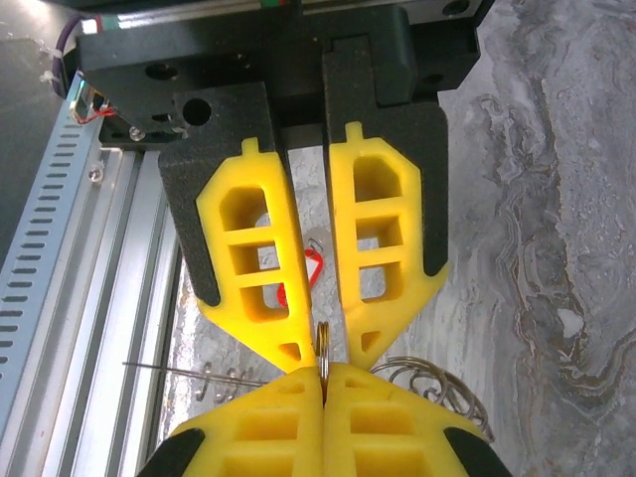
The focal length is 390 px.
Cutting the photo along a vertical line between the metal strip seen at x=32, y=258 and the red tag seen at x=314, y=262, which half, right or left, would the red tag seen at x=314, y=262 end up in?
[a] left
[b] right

b

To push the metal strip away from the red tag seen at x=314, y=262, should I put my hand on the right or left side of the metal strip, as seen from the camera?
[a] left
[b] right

b

